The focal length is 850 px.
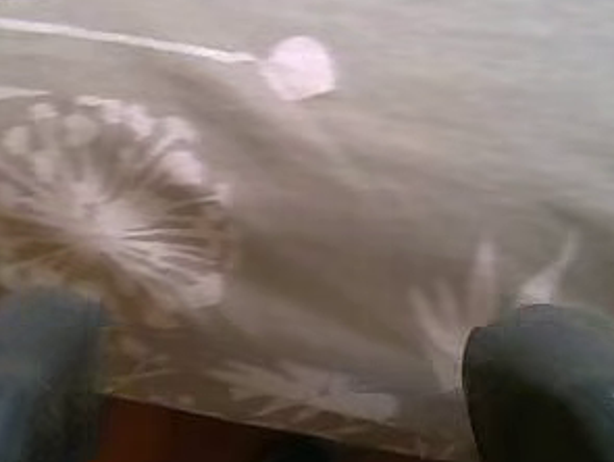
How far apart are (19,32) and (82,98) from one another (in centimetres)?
2.8

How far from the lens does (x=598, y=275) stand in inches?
10.29

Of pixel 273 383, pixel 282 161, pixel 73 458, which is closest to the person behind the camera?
pixel 73 458

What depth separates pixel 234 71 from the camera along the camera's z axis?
0.26 meters

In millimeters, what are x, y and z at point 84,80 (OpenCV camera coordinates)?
(-69, -46, 254)

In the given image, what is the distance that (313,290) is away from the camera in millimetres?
267

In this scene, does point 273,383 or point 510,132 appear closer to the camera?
point 510,132

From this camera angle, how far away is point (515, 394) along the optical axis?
0.09 meters

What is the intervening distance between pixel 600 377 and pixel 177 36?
0.669 feet

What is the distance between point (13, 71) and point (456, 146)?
0.446 feet

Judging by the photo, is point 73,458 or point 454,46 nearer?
point 73,458

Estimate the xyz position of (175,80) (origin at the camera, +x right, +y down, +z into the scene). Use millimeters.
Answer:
(-41, -46, 256)

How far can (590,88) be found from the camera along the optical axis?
10.32 inches

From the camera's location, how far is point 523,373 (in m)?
0.09

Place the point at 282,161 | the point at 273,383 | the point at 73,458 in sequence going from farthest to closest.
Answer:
the point at 273,383, the point at 282,161, the point at 73,458

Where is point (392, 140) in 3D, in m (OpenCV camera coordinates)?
(0.024, -0.027, 0.257)

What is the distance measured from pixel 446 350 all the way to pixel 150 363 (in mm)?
104

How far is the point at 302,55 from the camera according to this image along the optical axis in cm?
25.9

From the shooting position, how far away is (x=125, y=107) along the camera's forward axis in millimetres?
255

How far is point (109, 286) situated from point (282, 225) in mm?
61

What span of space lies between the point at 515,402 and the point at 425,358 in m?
0.19

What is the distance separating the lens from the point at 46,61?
254 millimetres

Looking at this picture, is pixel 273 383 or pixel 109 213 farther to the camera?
pixel 273 383
